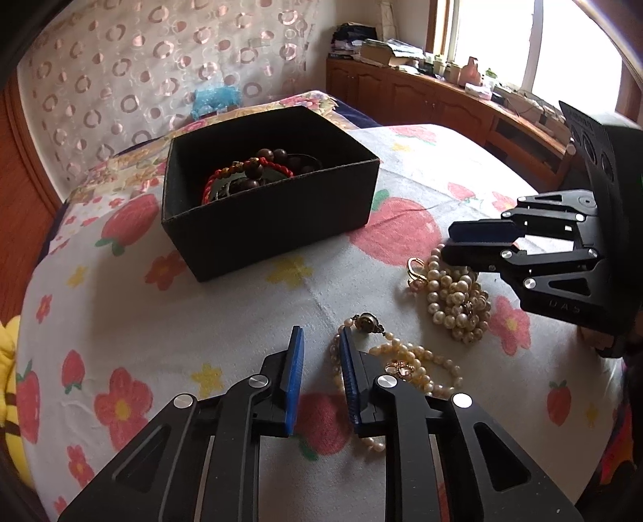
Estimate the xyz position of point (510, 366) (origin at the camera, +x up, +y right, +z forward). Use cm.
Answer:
(-6.0, 12.1, 11.5)

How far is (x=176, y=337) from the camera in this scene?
0.413 ft

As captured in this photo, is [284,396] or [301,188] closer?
[284,396]

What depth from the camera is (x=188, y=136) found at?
0.549 feet

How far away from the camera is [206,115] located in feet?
4.470

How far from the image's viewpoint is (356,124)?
950 millimetres

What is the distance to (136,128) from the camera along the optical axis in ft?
3.935

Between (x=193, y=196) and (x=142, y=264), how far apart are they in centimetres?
7.2

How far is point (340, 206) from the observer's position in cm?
15.0

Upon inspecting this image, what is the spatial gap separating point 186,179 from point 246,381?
182 millimetres

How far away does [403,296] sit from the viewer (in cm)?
14.6

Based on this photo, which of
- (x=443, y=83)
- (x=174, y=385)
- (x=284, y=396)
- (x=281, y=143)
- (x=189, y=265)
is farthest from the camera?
(x=443, y=83)

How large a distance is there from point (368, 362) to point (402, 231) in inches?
4.64

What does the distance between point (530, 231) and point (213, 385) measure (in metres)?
0.230

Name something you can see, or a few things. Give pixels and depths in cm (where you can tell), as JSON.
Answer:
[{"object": "wooden cabinet", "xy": [442, 100], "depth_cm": 98.6}, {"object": "thin pearl necklace", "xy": [402, 361]}, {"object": "gold ring", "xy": [416, 269]}, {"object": "black open box", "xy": [277, 209], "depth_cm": 13.0}, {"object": "red cord bracelet", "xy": [241, 175]}]

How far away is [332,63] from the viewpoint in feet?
4.921

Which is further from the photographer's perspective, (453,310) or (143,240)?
(143,240)

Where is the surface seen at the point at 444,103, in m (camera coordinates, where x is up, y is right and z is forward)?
(0.925, 0.672, 0.985)
